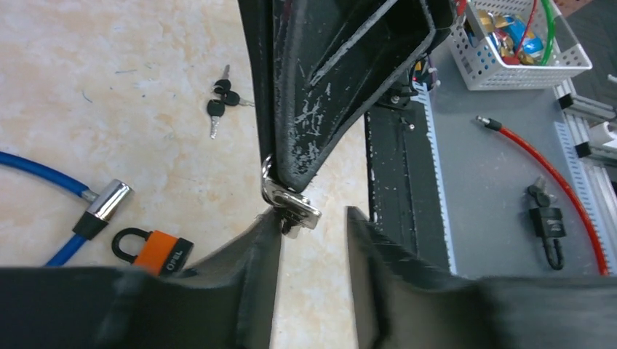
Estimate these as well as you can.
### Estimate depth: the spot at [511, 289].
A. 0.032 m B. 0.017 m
A.

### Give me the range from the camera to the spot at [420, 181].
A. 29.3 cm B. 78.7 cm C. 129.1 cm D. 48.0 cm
D.

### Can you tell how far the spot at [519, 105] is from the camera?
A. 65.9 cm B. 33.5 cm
A.

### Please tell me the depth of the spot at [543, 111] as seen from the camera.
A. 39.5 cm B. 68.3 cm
B.

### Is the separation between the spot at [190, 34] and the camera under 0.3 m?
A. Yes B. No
B.

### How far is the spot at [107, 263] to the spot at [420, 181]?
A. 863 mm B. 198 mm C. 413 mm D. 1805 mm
C.

